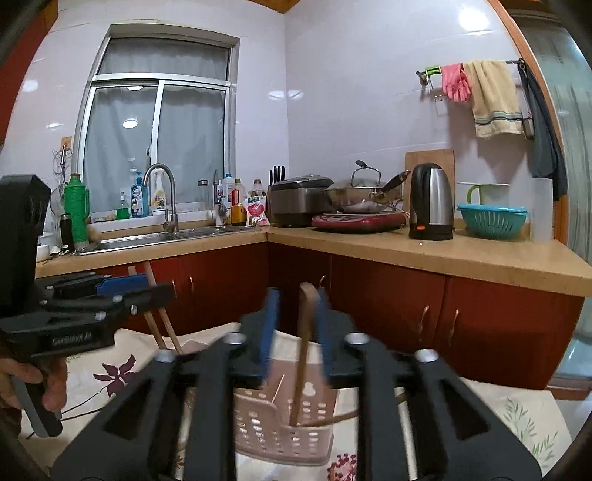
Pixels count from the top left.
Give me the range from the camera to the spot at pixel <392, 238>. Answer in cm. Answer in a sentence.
The range from the camera to the spot at pixel <392, 238> is 65 centimetres.

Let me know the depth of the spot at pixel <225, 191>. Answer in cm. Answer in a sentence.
The z-distance from the camera to the spot at pixel <225, 191> is 130 centimetres.

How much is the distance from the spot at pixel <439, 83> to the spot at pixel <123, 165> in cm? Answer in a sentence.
Measured in 3D, the distance from the spot at pixel <439, 83> to the spot at pixel <123, 165> is 185 centimetres.

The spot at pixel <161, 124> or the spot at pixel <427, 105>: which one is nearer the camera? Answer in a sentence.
Of the spot at pixel <427, 105> and the spot at pixel <161, 124>, the one nearer the lens is the spot at pixel <427, 105>.

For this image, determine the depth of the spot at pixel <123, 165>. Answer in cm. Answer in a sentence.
Measured from the camera, the spot at pixel <123, 165> is 112 centimetres away.

